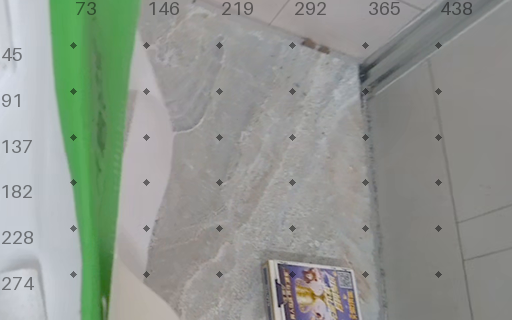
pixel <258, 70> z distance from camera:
56.7 cm
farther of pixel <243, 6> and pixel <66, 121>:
pixel <243, 6>
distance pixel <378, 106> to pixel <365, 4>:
11.7 cm
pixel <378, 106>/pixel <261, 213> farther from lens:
pixel <378, 106>
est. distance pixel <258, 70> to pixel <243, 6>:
9.4 cm
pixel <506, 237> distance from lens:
44.6 cm
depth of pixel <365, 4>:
62.4 cm
